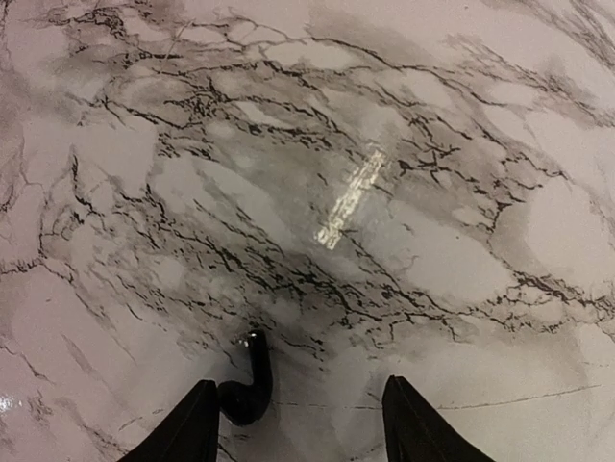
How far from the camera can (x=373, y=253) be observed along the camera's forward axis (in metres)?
0.108

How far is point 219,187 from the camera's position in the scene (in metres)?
0.111

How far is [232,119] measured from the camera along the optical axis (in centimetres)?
11.4

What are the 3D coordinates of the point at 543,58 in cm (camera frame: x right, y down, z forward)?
(12.1, -8.4, 11.8)

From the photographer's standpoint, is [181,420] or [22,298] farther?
[22,298]

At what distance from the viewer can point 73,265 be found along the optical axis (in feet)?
0.355

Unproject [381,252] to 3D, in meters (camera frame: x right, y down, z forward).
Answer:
(0.027, 0.008, 0.108)

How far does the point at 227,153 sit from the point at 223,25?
60 mm

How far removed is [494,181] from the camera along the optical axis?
0.363ft

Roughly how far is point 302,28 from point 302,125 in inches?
1.79

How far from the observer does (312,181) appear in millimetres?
111

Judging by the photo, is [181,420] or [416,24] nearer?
[181,420]

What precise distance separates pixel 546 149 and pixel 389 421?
124 millimetres

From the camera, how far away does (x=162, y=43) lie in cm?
11.9

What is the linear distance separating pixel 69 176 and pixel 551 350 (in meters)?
0.210

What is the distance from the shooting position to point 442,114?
0.114 m

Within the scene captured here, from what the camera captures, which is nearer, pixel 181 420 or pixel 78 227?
pixel 181 420
